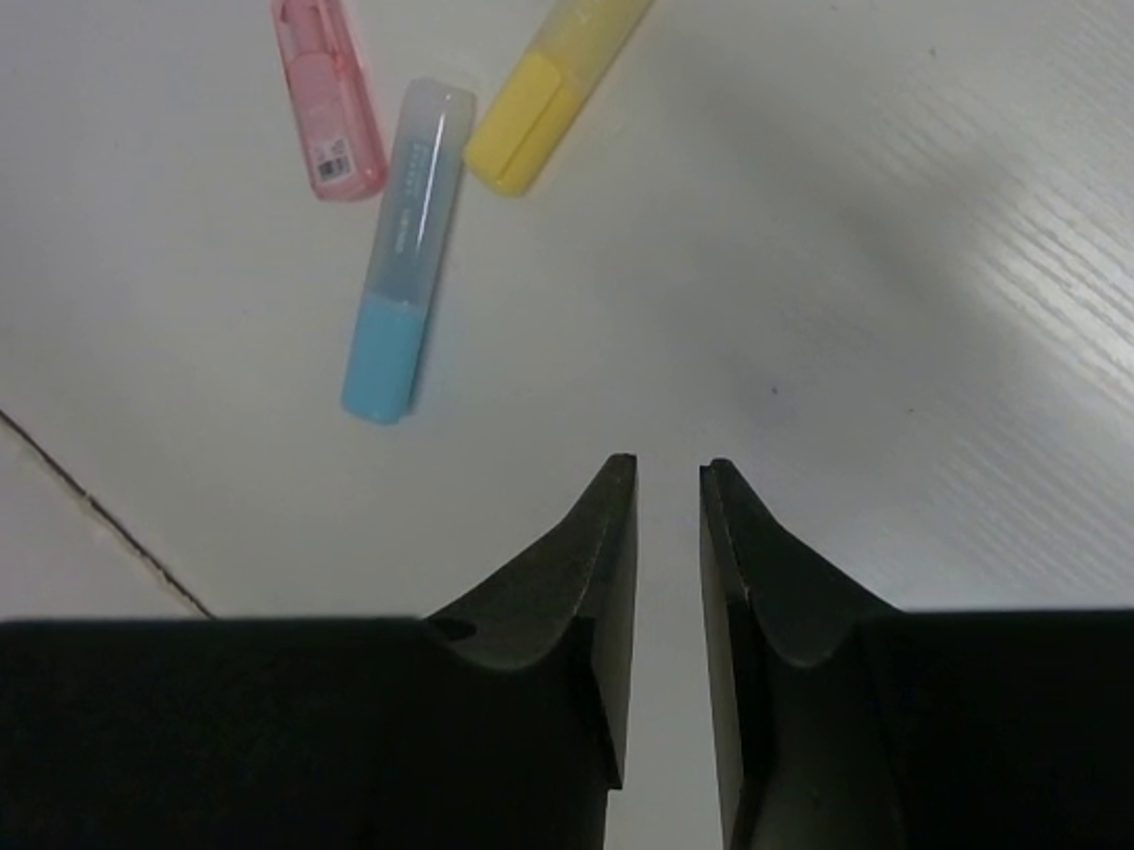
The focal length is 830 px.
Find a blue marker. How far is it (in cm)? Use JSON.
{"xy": [431, 128], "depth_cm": 26.8}
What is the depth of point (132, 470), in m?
0.34
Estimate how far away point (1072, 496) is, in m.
0.23
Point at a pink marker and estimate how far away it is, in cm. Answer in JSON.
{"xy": [324, 76], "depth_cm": 27.4}
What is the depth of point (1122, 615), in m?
0.04
